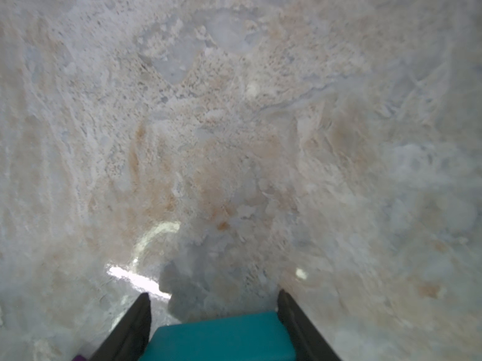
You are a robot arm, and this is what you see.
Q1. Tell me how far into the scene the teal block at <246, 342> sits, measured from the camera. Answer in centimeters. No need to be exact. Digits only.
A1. 7

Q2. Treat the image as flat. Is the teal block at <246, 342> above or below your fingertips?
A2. below

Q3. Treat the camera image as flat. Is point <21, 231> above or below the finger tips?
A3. above

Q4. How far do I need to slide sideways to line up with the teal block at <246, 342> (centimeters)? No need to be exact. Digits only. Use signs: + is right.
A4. +1

